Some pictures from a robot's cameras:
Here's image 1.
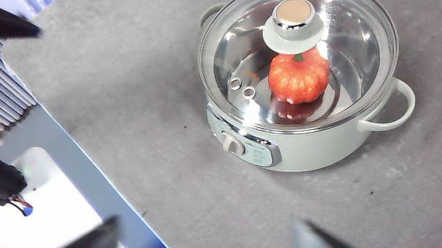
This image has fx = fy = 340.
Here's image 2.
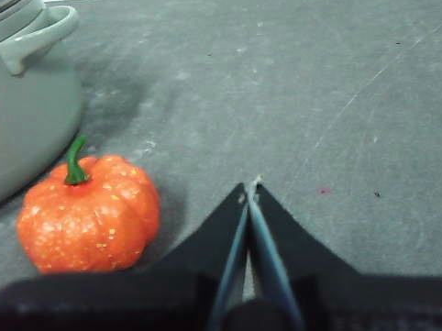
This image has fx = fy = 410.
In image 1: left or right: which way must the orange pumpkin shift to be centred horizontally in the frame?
left
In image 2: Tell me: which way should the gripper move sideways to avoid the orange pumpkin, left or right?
right
